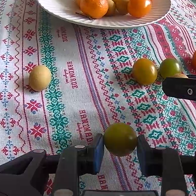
Can you estimate how far the surface at 108,12 is from the green tomato at 120,139? A rough figure will do.
~19 centimetres
what depth is the green tomato at 120,139 at
A rough figure will do.
~14 centimetres
Where along the depth axis is the surface at 88,91, counting from the camera? A rough figure will do.
~21 centimetres
